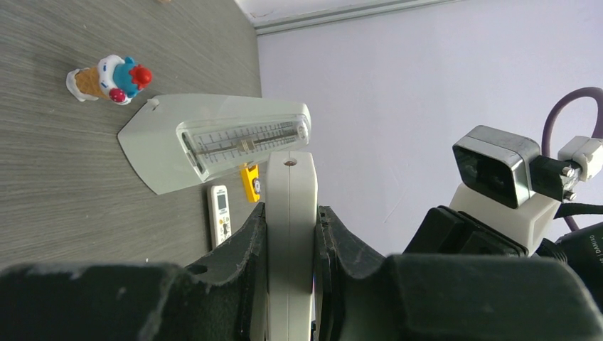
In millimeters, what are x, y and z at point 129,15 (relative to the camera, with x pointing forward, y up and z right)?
(361, 185, -205)

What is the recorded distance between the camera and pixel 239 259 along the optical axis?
3.25 inches

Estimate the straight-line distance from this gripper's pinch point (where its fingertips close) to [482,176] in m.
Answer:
0.124

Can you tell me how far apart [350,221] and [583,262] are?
66.3 cm

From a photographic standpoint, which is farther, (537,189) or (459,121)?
(459,121)

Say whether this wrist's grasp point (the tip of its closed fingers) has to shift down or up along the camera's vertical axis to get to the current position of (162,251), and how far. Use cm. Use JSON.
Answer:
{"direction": "down", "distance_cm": 8.2}

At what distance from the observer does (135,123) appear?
33.7 centimetres

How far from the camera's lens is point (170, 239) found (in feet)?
1.307

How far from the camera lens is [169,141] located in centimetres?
32.6

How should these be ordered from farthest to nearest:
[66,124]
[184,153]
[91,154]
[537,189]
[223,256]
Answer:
[184,153] → [91,154] → [66,124] → [537,189] → [223,256]

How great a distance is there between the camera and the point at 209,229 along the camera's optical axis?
50.4 centimetres

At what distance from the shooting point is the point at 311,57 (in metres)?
0.881

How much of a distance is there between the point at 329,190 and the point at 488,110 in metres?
0.463

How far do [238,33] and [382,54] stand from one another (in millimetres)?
390

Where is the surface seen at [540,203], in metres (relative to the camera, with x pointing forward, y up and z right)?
(0.178, -0.019, 0.140)

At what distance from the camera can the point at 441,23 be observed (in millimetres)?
812

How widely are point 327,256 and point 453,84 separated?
2.811 feet

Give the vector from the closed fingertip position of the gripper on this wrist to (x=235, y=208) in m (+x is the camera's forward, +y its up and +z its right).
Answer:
(0.462, -0.056, -0.129)

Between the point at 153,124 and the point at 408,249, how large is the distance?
286 millimetres

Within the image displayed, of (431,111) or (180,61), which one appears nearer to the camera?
(180,61)

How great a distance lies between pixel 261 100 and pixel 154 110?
12.6 cm

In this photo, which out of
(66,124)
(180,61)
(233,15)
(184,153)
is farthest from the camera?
(233,15)

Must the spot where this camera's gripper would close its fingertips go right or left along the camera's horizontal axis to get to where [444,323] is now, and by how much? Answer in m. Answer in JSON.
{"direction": "right", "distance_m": 0.018}

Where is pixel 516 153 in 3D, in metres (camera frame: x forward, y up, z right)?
(0.167, 0.010, 0.118)

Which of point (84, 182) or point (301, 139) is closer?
point (84, 182)

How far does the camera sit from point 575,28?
753 mm

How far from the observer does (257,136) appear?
343 mm
